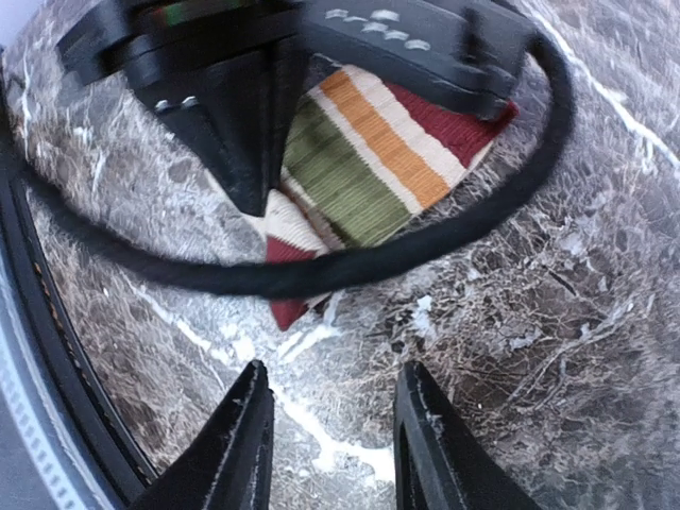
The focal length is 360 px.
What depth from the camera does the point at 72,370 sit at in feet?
0.643

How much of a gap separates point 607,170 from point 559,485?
6.08 inches

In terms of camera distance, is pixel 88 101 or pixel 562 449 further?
pixel 88 101

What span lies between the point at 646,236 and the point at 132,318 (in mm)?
281

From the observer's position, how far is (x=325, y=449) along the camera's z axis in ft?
0.502

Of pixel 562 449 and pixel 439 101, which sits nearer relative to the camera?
pixel 439 101

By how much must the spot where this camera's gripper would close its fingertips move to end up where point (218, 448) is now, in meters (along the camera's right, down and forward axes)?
(-0.019, 0.000, -0.031)

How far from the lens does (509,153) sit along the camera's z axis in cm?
15.6

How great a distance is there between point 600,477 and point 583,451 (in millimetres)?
20

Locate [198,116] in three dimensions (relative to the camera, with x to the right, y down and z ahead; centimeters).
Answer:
(-5.3, -5.7, 13.4)

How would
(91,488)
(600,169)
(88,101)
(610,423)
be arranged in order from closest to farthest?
1. (610,423)
2. (600,169)
3. (91,488)
4. (88,101)

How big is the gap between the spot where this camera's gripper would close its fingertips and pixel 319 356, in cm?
8.3

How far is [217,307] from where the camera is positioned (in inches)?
6.98

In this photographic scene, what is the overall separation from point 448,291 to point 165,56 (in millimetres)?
138

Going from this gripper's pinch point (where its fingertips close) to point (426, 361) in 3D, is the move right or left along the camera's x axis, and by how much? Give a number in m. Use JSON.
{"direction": "right", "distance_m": 0.041}

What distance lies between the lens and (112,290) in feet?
0.644

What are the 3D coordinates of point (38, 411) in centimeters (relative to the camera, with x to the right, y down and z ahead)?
(-21.7, 11.6, 19.4)

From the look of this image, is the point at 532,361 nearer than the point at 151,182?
Yes

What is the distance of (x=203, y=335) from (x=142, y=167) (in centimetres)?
11.5

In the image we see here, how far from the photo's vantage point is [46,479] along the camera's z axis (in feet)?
0.608

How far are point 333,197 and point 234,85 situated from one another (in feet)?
0.240

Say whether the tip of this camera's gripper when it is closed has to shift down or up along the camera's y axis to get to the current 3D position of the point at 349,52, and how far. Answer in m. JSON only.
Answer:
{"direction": "up", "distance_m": 0.075}

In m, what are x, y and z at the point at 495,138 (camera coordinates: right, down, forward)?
(0.079, -0.056, 0.155)

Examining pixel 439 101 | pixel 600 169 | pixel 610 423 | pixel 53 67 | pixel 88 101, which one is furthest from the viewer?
pixel 53 67

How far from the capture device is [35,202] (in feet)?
0.772

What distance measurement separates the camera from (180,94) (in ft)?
0.386

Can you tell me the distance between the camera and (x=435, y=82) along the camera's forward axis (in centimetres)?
6.5
